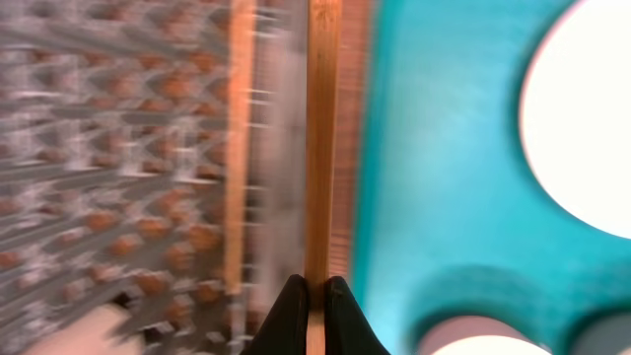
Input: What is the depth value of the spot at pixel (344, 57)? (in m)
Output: 0.262 m.
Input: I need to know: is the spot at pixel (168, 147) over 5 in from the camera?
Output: Yes.
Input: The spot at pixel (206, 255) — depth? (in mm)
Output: 290 mm.
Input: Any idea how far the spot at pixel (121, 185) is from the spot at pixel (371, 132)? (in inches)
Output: 9.0 in.
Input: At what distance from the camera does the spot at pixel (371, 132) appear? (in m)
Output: 0.267 m.
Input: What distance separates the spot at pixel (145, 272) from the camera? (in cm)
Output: 30.0 cm.
